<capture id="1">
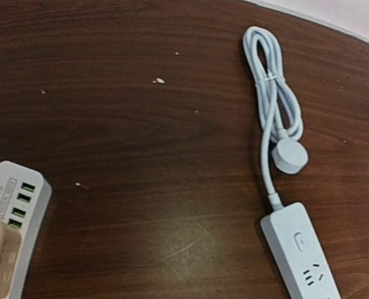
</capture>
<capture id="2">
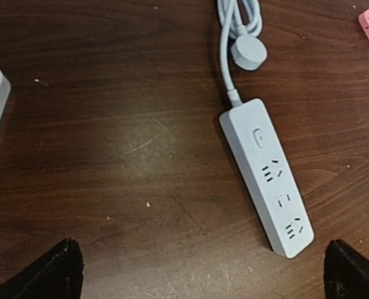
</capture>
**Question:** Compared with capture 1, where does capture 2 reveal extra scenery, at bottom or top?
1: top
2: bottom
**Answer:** 2

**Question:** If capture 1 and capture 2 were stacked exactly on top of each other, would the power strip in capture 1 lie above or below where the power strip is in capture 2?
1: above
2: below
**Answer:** 2

